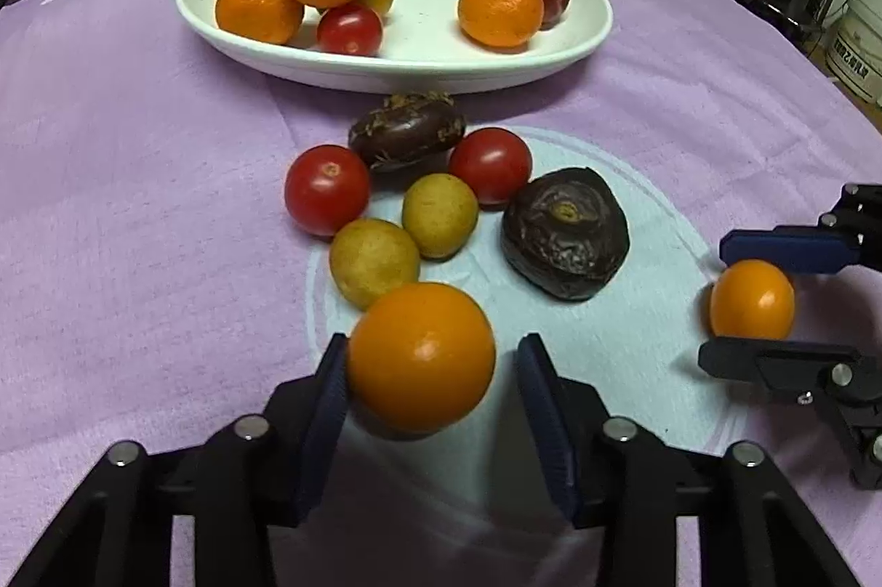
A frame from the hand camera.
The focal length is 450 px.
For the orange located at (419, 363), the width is 1.3 inches.
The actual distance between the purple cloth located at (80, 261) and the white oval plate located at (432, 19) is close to 8.3 inches.
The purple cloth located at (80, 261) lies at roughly 4.9 inches from the camera.
